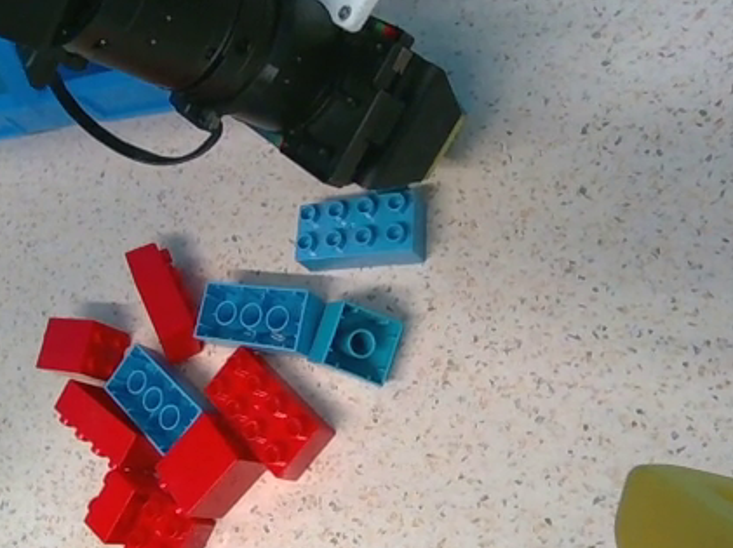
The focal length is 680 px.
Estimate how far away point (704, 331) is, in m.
0.267
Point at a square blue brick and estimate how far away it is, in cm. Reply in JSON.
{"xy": [357, 340], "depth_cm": 32.4}
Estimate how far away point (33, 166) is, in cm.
53.3
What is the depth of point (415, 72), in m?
0.283
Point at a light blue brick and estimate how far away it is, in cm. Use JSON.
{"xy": [364, 230], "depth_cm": 33.5}
